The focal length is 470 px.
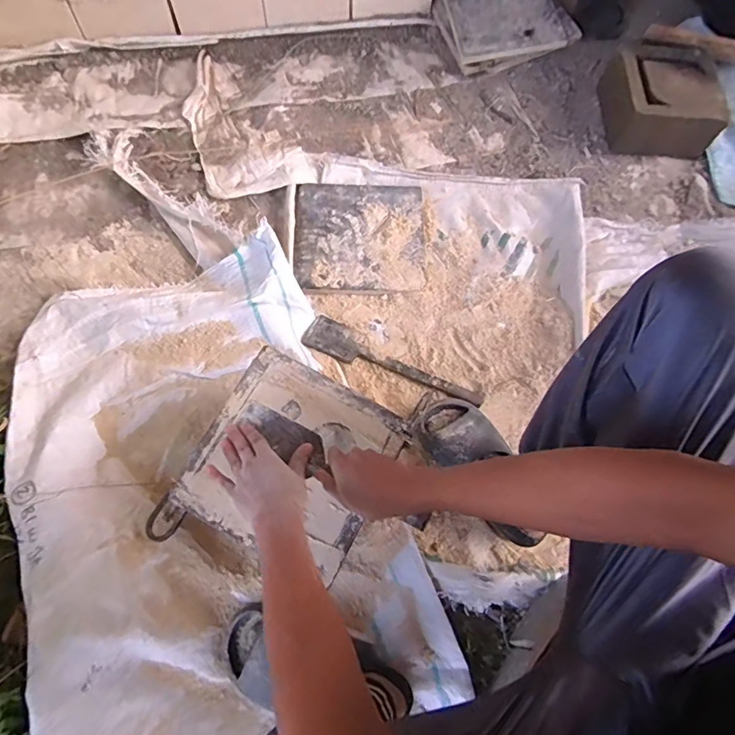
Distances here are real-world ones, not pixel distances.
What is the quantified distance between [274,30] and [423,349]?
845mm

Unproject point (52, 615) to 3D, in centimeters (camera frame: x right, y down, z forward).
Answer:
(-38.7, 30.6, 57.5)

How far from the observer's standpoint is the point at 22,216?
0.889 m

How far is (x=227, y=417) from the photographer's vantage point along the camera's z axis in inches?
25.45

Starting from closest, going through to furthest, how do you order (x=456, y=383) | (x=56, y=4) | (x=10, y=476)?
(x=10, y=476) < (x=456, y=383) < (x=56, y=4)

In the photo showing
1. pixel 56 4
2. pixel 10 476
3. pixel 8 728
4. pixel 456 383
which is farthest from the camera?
pixel 56 4

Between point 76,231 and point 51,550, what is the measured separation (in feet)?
1.918

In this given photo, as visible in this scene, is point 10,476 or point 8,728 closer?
point 8,728

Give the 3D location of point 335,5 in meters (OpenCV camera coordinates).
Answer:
(-0.073, -0.824, 1.066)

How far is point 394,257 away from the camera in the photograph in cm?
88.5

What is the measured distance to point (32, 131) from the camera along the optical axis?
0.953m

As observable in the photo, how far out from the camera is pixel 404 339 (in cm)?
84.4

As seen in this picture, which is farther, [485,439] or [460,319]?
[460,319]

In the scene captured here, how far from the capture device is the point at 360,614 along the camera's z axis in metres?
0.668

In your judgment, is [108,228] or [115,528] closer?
[115,528]

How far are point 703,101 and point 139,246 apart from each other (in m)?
1.142

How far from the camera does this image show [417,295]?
2.829 ft

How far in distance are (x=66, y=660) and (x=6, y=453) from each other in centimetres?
29.7

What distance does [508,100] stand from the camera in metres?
1.057

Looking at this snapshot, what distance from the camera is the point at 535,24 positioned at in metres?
1.060

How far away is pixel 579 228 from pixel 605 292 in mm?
140

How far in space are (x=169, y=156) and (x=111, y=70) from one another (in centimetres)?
28.8

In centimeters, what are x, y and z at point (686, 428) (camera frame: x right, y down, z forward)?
(26.0, 5.0, 38.0)
